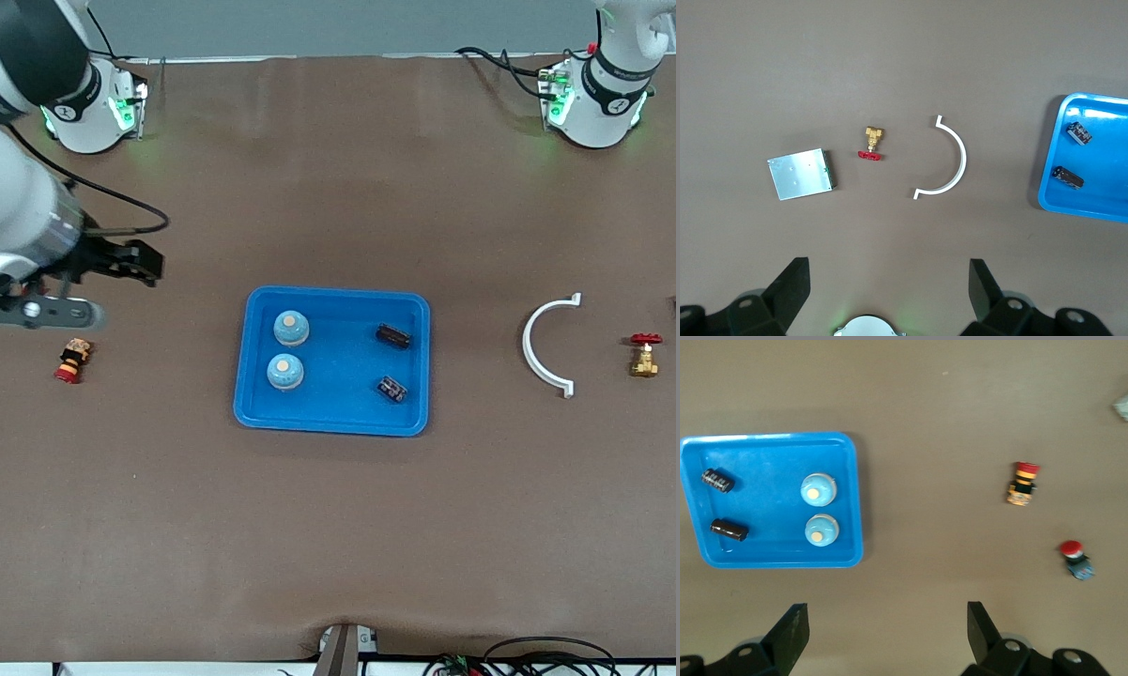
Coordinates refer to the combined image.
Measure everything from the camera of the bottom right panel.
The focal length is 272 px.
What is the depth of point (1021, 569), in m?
0.570
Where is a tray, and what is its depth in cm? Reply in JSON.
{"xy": [771, 473], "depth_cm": 52.3}
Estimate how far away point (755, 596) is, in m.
0.607
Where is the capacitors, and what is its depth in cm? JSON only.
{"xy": [717, 479], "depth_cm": 50.5}
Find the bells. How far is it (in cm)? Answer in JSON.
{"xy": [818, 488], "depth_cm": 48.7}
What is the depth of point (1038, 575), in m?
0.574
